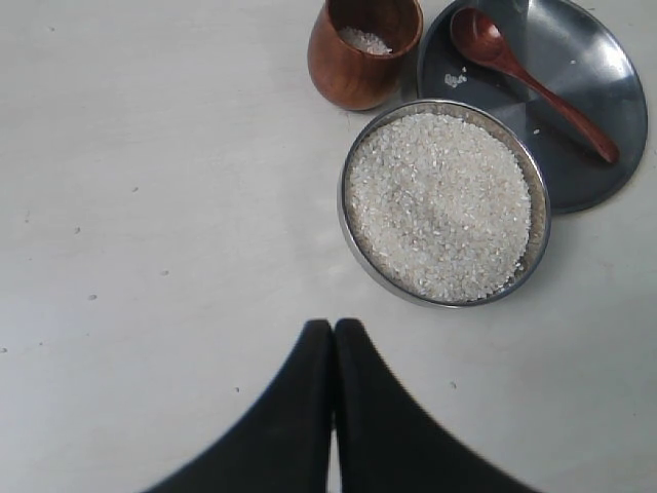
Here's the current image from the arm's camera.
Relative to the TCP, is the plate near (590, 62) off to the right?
yes
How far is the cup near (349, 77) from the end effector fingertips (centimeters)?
26 centimeters
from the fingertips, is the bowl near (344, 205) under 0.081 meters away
no
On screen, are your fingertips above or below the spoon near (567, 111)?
below
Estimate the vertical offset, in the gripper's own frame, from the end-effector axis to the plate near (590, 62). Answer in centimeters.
5 centimeters up
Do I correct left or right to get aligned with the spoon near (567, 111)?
right
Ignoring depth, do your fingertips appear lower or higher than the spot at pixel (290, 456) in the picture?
higher
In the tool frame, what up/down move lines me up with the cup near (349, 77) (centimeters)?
4 centimeters up
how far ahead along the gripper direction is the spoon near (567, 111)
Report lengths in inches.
13 inches
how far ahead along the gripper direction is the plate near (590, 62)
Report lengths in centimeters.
36 centimeters
